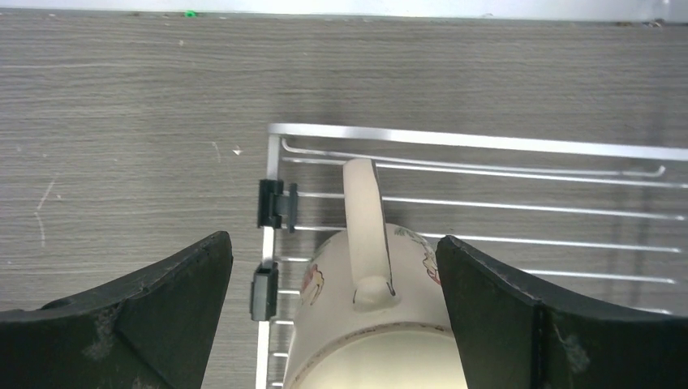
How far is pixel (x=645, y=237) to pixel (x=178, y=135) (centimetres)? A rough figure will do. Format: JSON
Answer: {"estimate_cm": 40}
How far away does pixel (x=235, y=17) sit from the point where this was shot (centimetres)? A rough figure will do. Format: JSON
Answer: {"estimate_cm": 28}
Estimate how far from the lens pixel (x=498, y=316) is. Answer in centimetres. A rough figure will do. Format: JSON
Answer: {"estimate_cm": 9}
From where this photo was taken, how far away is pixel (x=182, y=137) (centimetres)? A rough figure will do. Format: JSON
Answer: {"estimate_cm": 29}
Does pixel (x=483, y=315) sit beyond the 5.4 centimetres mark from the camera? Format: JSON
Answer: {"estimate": true}
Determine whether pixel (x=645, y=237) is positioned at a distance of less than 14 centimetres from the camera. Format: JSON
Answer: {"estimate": false}
